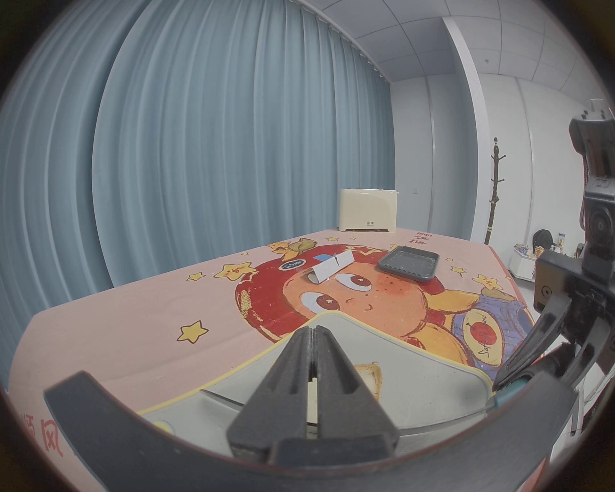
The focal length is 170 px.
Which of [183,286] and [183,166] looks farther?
[183,166]

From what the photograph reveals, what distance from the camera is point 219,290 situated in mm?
247

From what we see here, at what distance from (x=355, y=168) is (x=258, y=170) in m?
1.073

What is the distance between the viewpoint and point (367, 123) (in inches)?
61.61

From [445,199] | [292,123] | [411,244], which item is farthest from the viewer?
[445,199]

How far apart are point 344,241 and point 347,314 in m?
0.333

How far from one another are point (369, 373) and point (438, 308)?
148 mm

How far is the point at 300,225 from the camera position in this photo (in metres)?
1.253

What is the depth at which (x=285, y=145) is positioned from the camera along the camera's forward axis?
957mm

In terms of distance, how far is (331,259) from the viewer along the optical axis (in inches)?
11.55

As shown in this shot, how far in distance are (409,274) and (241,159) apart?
94.1cm

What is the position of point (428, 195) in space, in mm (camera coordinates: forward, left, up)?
(2102, -1837, 767)

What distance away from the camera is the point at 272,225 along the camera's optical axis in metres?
1.078

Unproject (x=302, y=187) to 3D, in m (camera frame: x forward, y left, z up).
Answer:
(1.172, 0.026, 0.431)

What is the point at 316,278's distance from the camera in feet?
0.912

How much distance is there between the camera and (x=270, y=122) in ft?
2.866

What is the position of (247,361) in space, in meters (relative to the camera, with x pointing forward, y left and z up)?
(0.128, 0.053, -0.105)

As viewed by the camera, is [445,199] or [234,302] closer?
[234,302]

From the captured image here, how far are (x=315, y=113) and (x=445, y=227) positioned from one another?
2.322 m

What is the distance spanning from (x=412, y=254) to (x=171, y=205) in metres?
0.976

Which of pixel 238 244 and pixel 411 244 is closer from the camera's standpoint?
pixel 411 244

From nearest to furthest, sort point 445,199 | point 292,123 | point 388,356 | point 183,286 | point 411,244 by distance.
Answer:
point 388,356
point 183,286
point 411,244
point 292,123
point 445,199

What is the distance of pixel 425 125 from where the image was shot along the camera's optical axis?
5.931 ft
